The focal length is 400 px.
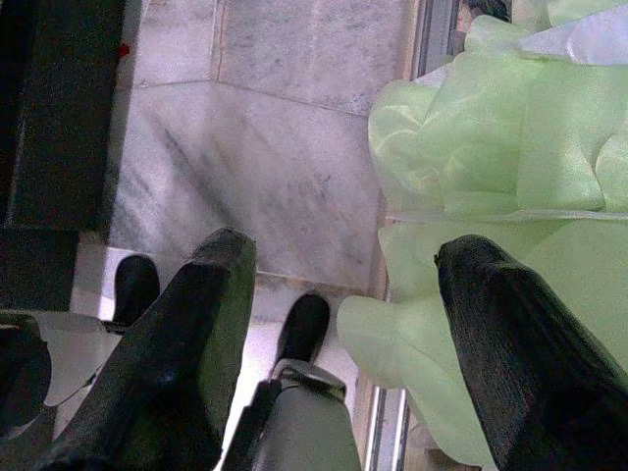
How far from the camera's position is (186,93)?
0.67 meters

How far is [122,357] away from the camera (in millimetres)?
60

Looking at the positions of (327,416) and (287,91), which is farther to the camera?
(287,91)

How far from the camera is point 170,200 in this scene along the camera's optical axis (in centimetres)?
66.8

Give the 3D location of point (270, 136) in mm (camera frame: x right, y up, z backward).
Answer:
(-77, 159, -672)

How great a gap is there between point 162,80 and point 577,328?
72.8cm

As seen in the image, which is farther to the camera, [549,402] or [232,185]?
[232,185]

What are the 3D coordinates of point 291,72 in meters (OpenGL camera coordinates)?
(-0.040, 0.269, -0.673)

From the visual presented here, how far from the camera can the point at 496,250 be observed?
88mm

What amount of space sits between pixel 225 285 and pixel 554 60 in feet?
0.68

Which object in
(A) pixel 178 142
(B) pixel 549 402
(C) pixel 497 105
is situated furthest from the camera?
(A) pixel 178 142

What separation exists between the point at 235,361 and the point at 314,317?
23.78 inches

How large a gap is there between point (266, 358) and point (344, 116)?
43.3 centimetres

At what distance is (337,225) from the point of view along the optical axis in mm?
671

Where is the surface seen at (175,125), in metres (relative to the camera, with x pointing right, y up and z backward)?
(-0.237, 0.178, -0.670)

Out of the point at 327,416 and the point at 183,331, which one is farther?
the point at 327,416

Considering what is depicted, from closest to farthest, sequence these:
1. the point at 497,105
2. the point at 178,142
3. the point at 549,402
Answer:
the point at 549,402 < the point at 497,105 < the point at 178,142

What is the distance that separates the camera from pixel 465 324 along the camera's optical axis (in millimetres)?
86

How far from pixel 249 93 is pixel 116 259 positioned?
35.9 cm

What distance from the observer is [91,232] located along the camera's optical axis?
0.67 m

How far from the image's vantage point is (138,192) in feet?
2.19

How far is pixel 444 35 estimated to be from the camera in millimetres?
619
